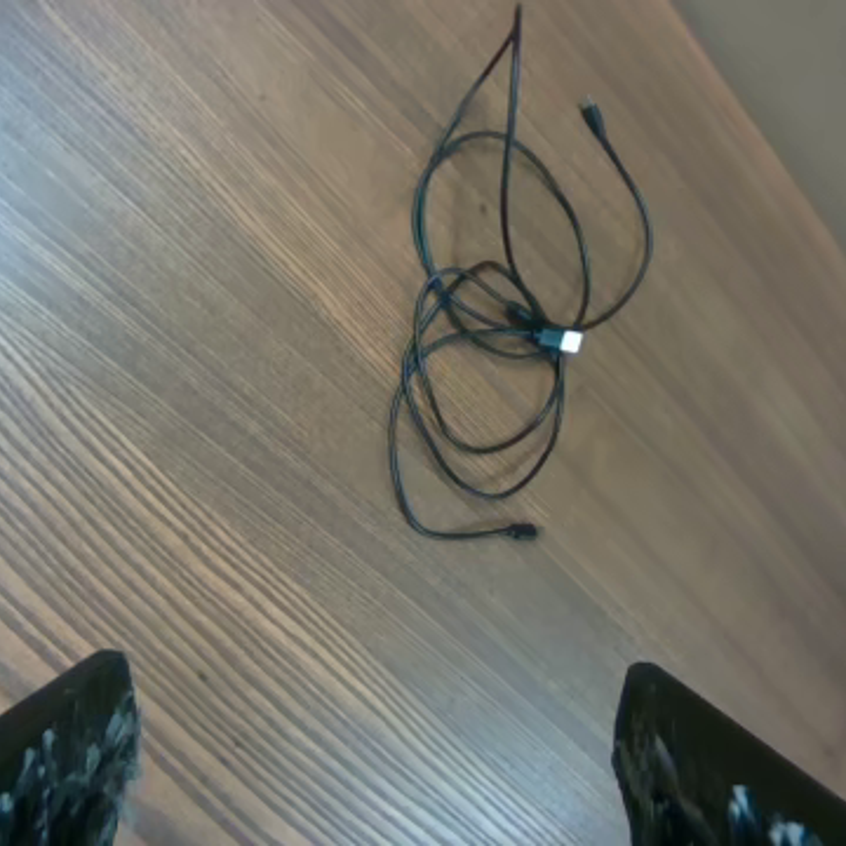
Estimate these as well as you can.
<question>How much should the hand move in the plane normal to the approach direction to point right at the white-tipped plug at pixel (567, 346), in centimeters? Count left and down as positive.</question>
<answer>(-11.3, 9.4)</answer>
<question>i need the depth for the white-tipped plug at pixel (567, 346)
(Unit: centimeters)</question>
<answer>47.8</answer>
